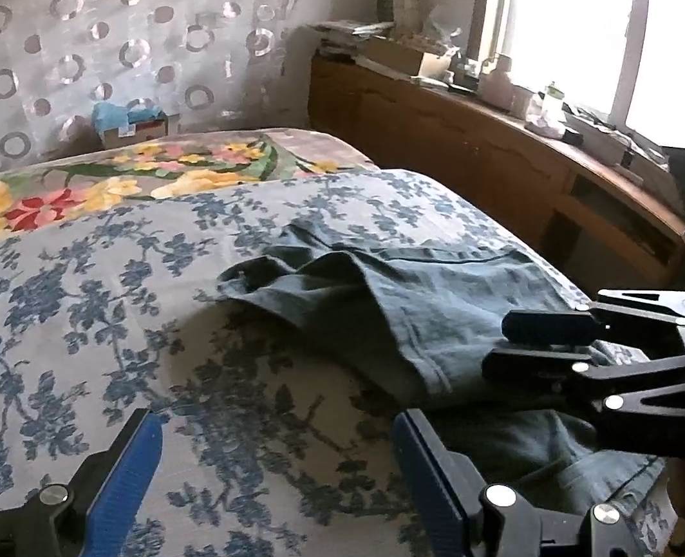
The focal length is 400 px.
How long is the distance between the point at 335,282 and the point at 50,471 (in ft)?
0.612

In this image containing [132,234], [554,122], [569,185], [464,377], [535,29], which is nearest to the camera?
[464,377]

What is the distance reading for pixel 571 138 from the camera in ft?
4.318

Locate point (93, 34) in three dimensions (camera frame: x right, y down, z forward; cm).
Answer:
(-99.2, -110.0, 122.5)

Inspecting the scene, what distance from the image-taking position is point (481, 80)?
156.1cm

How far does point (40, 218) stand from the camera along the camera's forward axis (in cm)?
69.4

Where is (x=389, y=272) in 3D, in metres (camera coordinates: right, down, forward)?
(0.034, -0.004, 0.282)

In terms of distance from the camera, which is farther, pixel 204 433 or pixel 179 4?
pixel 179 4

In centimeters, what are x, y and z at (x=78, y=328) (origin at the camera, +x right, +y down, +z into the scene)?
(-15.8, 2.8, 20.1)

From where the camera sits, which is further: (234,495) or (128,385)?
(128,385)

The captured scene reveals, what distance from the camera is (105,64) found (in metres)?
1.344

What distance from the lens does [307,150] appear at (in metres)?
1.272

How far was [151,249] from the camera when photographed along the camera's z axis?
27.7 centimetres

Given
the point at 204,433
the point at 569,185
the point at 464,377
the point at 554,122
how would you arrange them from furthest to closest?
the point at 554,122 > the point at 569,185 > the point at 464,377 > the point at 204,433

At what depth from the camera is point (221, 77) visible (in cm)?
169.2

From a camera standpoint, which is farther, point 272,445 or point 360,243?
point 360,243

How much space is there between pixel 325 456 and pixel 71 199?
919mm

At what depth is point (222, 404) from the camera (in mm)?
186

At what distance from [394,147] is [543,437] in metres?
1.671

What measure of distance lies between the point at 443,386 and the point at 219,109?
6.344 ft

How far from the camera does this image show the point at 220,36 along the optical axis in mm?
1574

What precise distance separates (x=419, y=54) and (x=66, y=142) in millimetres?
1613

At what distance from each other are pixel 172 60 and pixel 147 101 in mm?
231
